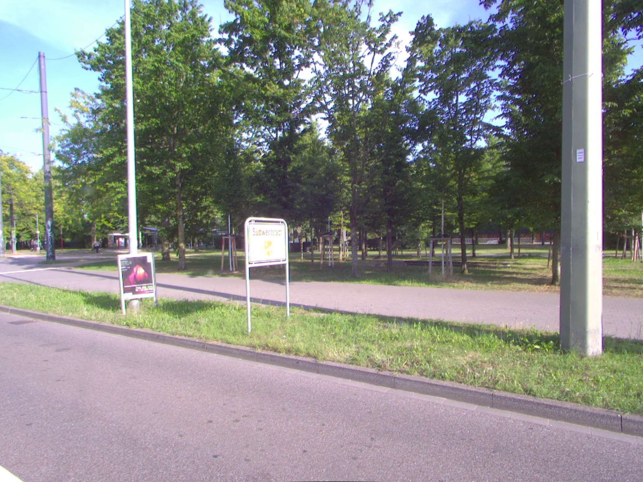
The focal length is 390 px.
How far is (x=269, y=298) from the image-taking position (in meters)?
9.35

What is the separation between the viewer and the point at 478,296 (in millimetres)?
8580

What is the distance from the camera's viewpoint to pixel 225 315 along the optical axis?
7278mm

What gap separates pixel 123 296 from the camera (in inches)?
389

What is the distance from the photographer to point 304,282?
469 inches

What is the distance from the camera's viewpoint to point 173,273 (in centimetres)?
1646

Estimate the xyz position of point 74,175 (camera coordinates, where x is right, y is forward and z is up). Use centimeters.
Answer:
(-1458, 2375, 368)

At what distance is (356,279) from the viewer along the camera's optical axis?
40.6 ft

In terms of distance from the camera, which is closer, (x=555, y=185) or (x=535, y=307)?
(x=535, y=307)

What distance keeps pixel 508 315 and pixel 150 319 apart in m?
6.37

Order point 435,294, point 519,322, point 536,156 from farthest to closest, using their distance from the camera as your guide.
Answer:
point 536,156 → point 435,294 → point 519,322

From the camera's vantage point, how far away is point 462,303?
7831 millimetres

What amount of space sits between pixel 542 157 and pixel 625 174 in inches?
67.1

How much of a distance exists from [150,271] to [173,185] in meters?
10.9

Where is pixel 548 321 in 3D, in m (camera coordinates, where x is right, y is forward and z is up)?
(3.67, 6.26, -1.26)

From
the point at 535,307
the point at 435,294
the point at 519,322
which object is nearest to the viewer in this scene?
the point at 519,322

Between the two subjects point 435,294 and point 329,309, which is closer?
point 329,309

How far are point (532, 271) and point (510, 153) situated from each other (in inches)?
241

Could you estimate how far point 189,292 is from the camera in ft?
34.4

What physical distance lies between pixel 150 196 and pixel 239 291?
31.2ft

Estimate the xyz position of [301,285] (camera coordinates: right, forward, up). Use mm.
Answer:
(-559, 11205, -1228)

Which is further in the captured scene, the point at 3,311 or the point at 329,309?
the point at 3,311

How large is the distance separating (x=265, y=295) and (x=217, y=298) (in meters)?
1.14
